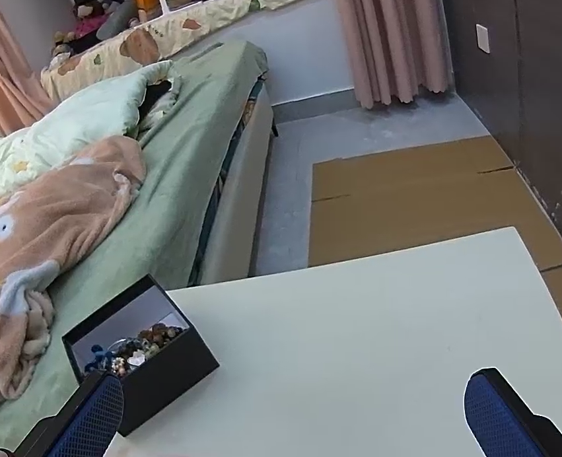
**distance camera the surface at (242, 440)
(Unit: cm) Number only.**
28.9

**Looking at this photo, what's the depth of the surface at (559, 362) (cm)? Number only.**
24.7

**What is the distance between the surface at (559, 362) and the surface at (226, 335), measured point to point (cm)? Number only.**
29.8

